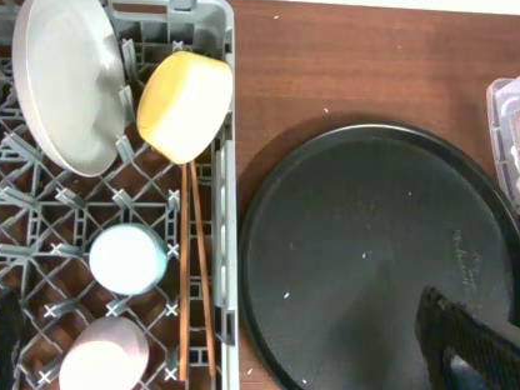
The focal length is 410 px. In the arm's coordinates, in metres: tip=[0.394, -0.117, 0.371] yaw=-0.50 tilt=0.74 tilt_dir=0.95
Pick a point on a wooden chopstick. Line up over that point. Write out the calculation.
Wooden chopstick: at (195, 194)
Spot straight below the gripper: (185, 287)
Gap right in the image ≈ 0.009 m
Gap up in the image ≈ 0.105 m
Image right, in the arm's axes = (cos(yaw), sin(yaw)) = (cos(-0.50), sin(-0.50)) = (0.878, -0.479)
Image up, in the arm's axes = (-sin(yaw), cos(yaw)) = (0.479, 0.878)
Move = gap right × image right + gap up × image up = 0.009 × (0.878, -0.479) + 0.105 × (0.479, 0.878) = (0.058, 0.088) m
Target = tip + move = (0.394, -0.117) + (0.058, 0.088) = (0.452, -0.029) m
Length of the move = √(0.058² + 0.088²) = 0.105 m
Lined up before the move (within 0.02 m)? 0.105 ≥ 0.02, so no
